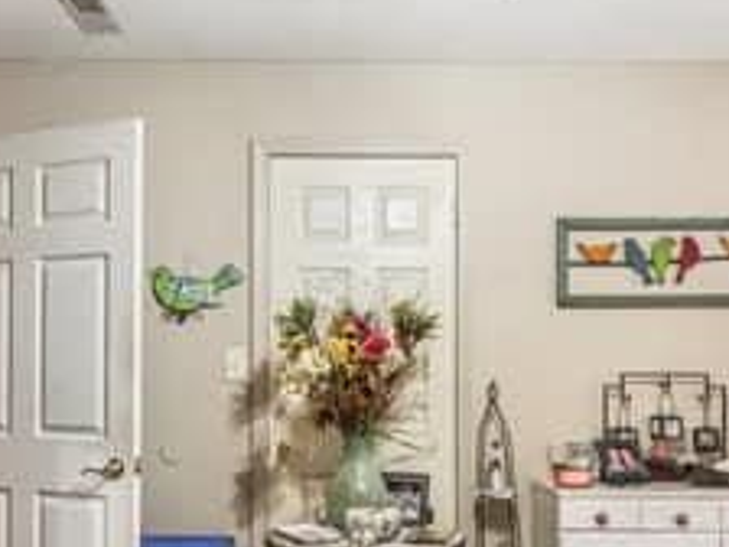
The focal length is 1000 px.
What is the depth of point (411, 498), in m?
3.74
